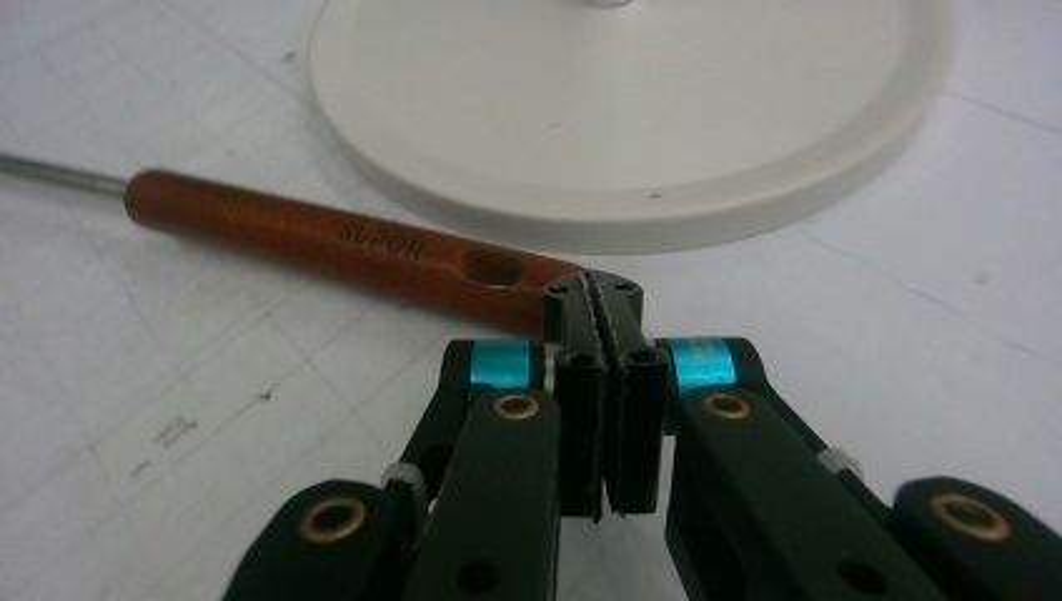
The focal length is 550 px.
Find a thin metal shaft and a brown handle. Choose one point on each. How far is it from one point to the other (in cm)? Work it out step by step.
Thin metal shaft: at (78, 179), depth ~ 17.6 cm
Brown handle: at (482, 281), depth ~ 10.9 cm
Difference in the image plane ~ 14.2 cm
Depth difference = 17.6 - 10.9 = 6.7 cm
Total distance = sqrt(difference in the image plane**2 + depth difference**2) = sqrt(14.2**2 + 6.7**2) = 15.7 cm
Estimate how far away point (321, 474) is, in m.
0.113
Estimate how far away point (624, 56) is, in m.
0.165
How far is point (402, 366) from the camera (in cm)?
12.5
